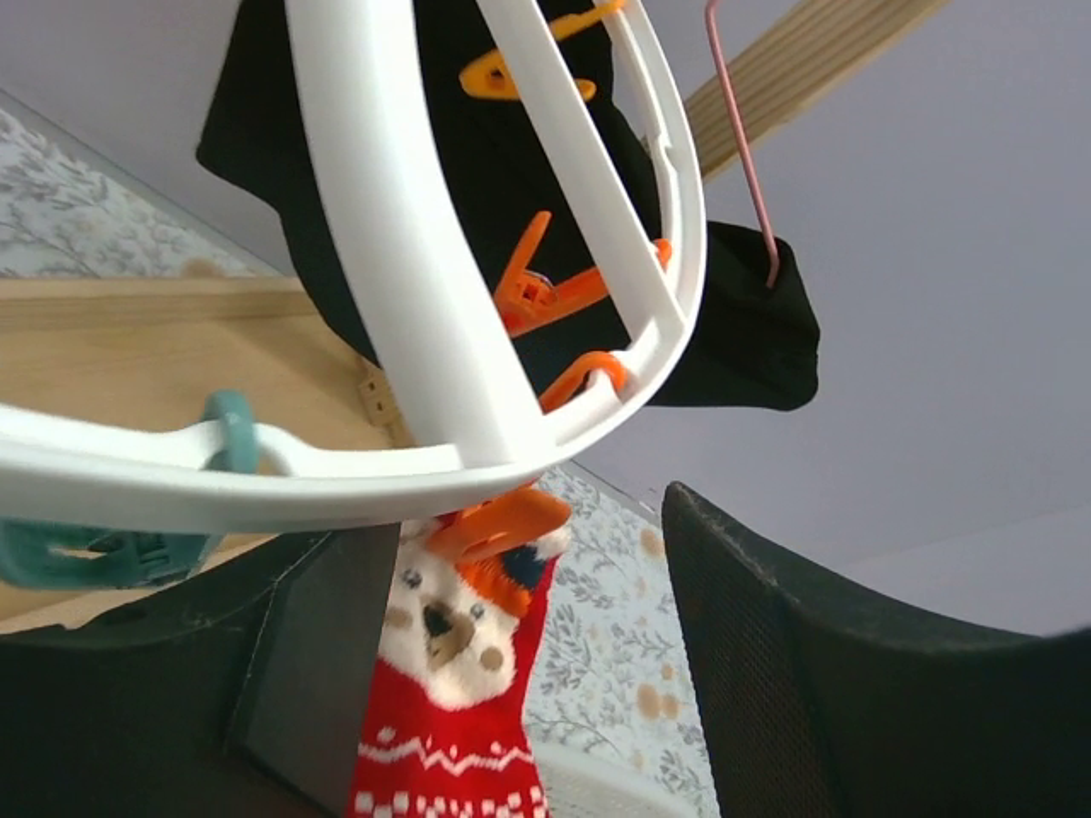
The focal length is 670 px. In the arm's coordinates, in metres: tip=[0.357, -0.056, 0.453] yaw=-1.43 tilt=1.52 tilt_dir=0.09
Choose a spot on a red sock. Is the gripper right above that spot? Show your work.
Red sock: pixel (452, 718)
Going straight down, the gripper lands at: (61, 742)
Offset right in the picture ≈ 0.030 m
Offset up in the picture ≈ -0.033 m (measured in the arm's xy plane; from this camera angle, the point appears above the landing spot)
Picture right, in the arm's axes = (cos(yaw), sin(yaw)) = (cos(-1.43), sin(-1.43)) = (0.140, -0.990)
Picture up, in the arm's axes = (-sin(yaw), cos(yaw)) = (0.990, 0.140)
Move = offset right × picture right + offset up × picture up = 0.030 × (0.140, -0.990) + (-0.033) × (0.990, 0.140) = (-0.028, -0.034) m
Goal = tip + move = (0.357, -0.056) + (-0.028, -0.034) = (0.329, -0.090) m
Length of the move = √((-0.028)² + (-0.034)²) = 0.044 m
Lined up (within 0.02 m)? 0.044 ≥ 0.02, so no
